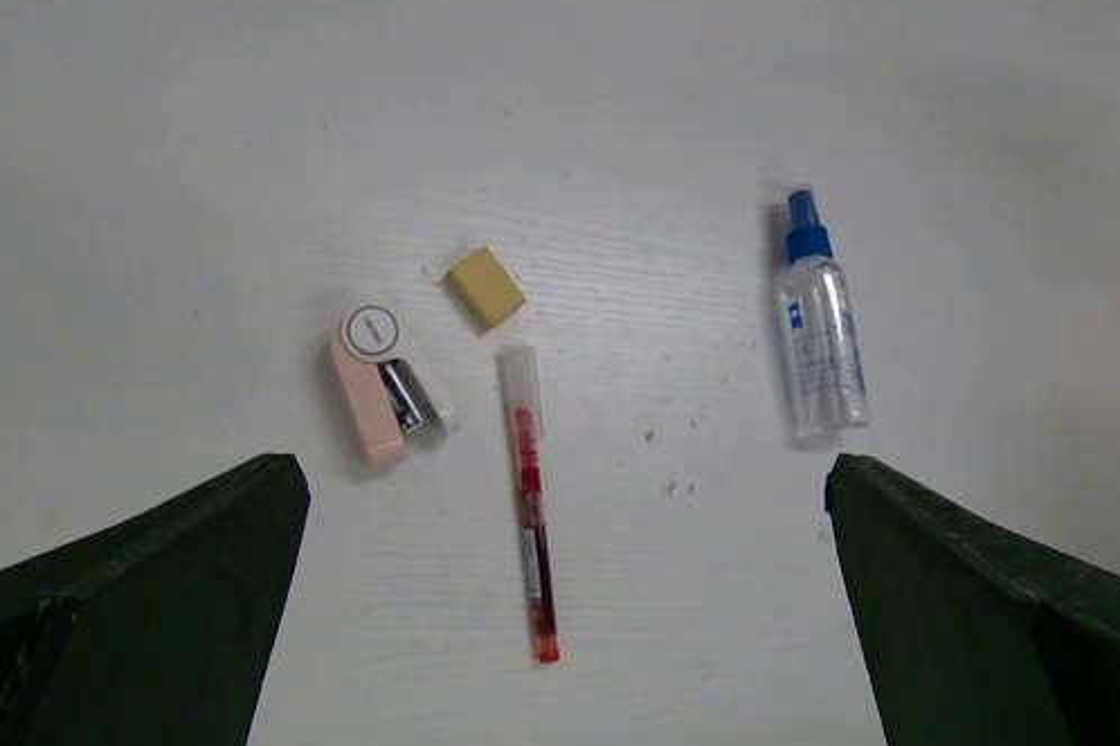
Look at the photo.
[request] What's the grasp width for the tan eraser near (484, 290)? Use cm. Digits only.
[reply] 2.6
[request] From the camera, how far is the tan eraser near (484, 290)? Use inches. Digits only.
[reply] 15.6
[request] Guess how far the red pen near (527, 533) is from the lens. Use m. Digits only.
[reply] 0.388
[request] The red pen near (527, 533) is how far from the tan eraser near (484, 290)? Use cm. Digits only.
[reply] 11.0
